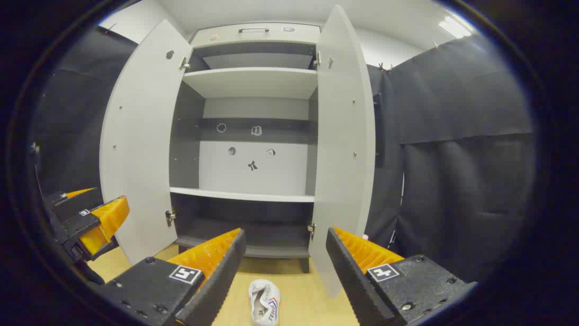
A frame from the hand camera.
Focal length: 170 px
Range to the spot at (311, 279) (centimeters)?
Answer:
44 centimeters, roughly.
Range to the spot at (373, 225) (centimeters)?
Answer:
103 centimeters, roughly.
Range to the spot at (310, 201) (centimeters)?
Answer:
46 centimeters, roughly.
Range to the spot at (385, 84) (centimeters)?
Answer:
102 centimeters, roughly.
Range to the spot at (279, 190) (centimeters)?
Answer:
74 centimeters, roughly.
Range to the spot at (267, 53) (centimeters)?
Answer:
55 centimeters, roughly.
